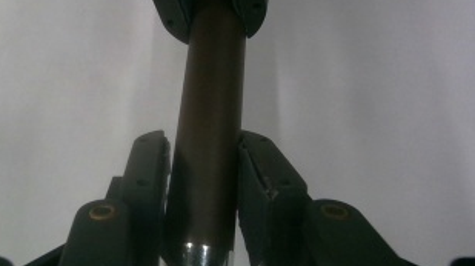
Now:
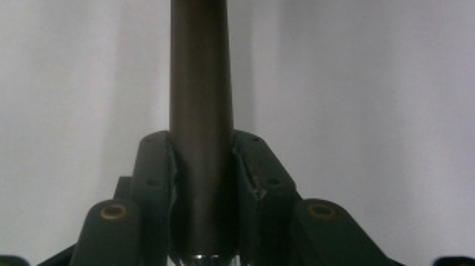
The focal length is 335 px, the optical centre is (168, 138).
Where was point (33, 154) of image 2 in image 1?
[51, 182]
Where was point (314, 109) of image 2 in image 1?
[306, 110]
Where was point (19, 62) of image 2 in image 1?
[29, 98]
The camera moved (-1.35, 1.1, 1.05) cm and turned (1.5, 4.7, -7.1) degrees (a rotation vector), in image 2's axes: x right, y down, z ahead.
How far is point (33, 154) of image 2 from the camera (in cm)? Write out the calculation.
In image 1: (51, 182)
Lens distortion: small
Without the rotation = (51, 182) rotated by (-1.5, -4.7, 7.1) degrees = (13, 175)
Parallax in y = 175 - 154 = 21 px
Pixels from centre = 175 - 138 = 37 px
Depth = (focal length · move down - pixels from centre · move ahead) / parallax = (335 · 1.1 - 37 · 1.05) / 21 = (368.5 - 38.85) / 21 = 329.65 / 21 = 15.7 cm
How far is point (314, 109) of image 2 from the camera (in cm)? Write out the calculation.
In image 1: (306, 110)
Lens distortion: small
Without the rotation = (306, 110) rotated by (-1.5, -4.7, 7.1) degrees = (277, 135)
Parallax in x = 277 - 314 = -37 px
Pixels from centre = 277 - 168 = 109 px
Depth = (focal length · move right - pixels from centre · move ahead) / parallax = (335 · (-1.35) - 109 · 1.05) / (-37) = (-452.25 - 114.45) / (-37) = -566.7 / (-37) = 15.3 cm
